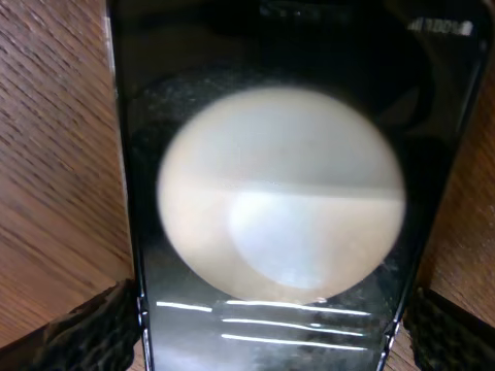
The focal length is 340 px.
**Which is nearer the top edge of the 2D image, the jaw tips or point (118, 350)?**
the jaw tips

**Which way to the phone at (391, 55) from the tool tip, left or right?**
right

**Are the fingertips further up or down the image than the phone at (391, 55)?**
down

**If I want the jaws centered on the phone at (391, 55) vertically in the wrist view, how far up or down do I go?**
up by 66mm

